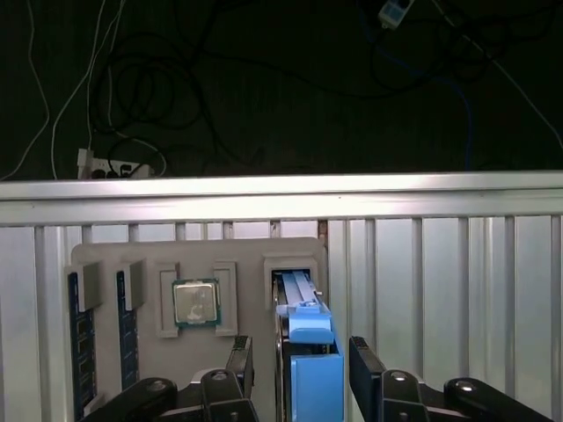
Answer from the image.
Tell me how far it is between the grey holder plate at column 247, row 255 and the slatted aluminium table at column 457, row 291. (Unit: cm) 18.1cm
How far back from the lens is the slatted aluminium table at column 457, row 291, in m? 0.294m
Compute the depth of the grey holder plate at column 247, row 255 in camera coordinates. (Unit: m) 0.284m
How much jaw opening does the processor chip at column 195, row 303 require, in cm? 3.4cm
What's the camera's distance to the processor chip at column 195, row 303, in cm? 27.2cm
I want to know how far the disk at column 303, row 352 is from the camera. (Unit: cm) 13.8cm
